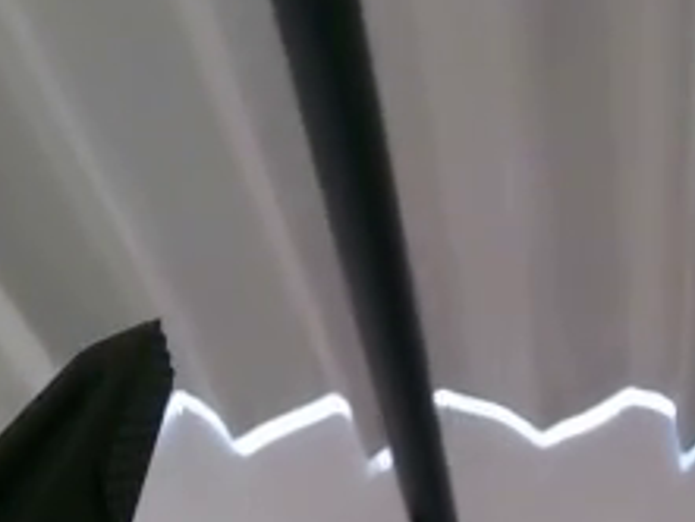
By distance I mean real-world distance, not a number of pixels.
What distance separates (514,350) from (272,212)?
0.340 metres

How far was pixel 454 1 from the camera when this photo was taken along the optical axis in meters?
0.869

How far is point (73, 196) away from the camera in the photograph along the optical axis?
1100 millimetres

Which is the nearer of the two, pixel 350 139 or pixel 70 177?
pixel 350 139

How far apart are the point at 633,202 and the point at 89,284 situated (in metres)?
0.605

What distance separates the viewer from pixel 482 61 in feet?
2.989

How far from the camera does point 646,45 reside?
2.878ft

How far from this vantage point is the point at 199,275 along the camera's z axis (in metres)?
1.149

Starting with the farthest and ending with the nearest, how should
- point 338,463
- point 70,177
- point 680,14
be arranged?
point 338,463, point 70,177, point 680,14

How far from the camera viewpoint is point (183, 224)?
3.605 ft

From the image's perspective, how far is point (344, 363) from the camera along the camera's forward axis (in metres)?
1.203

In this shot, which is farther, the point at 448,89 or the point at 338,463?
the point at 338,463

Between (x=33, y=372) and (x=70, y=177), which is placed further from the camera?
(x=33, y=372)

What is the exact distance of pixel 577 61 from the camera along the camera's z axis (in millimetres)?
898

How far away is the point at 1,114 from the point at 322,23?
0.889 meters

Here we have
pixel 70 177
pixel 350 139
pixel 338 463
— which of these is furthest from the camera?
pixel 338 463

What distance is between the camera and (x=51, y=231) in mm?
1134

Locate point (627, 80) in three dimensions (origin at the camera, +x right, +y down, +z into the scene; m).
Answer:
(0.250, -0.159, 0.907)

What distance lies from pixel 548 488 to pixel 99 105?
2.163 ft

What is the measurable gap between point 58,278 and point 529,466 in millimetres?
588

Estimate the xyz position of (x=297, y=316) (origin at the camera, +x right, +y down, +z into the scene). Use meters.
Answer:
(-0.053, 0.065, 1.185)

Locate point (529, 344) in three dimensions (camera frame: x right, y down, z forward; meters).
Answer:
(0.213, 0.097, 1.171)

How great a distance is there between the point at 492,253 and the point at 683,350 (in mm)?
262
